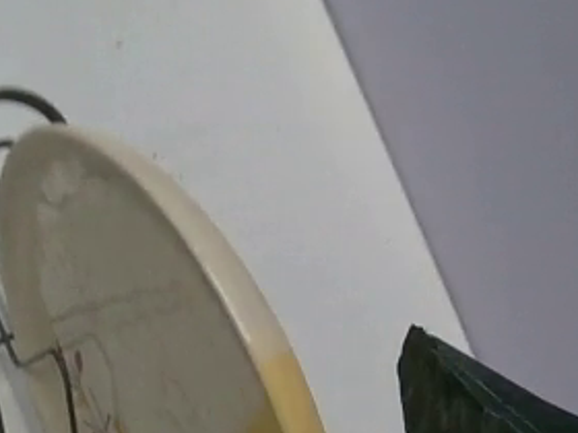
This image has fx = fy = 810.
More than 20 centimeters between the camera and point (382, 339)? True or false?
true
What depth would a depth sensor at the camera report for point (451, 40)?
46.1 centimeters
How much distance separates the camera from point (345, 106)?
50.8 centimeters
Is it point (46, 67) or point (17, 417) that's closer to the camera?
point (17, 417)
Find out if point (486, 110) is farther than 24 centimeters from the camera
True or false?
true
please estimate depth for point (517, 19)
42.2 centimeters
